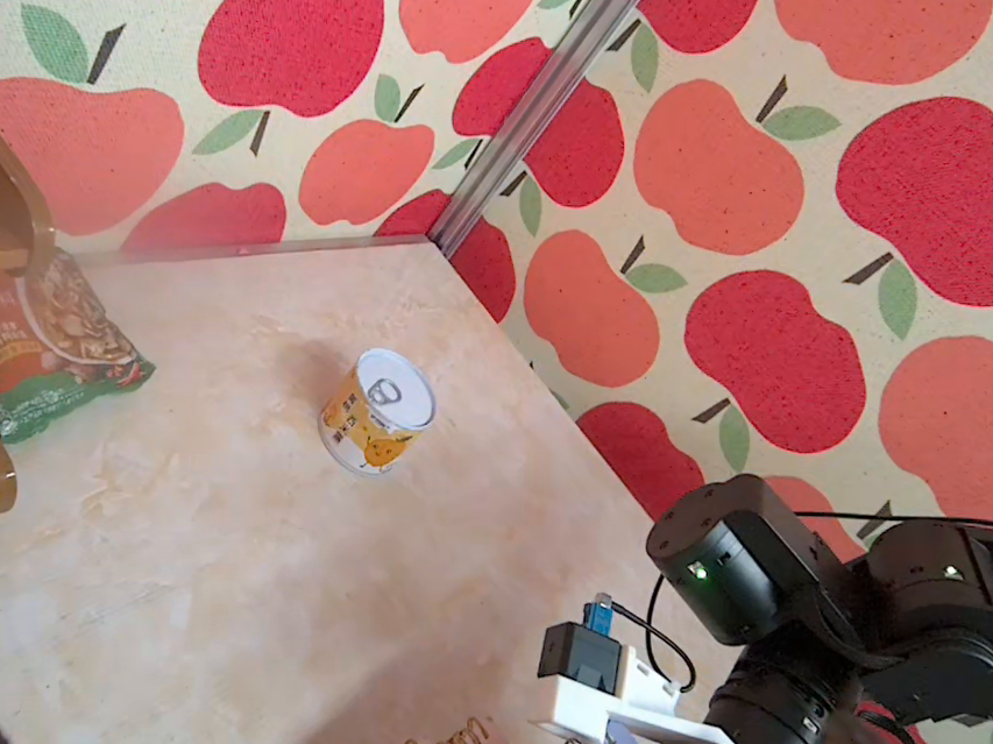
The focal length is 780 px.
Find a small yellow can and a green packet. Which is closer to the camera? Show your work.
Small yellow can: at (380, 405), depth ≈ 58.7 cm
Green packet: at (37, 342), depth ≈ 49.4 cm
Depths: 49.4 < 58.7
Answer: green packet
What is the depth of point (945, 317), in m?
0.701
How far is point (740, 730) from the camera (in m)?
0.358
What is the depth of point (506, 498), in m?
0.702
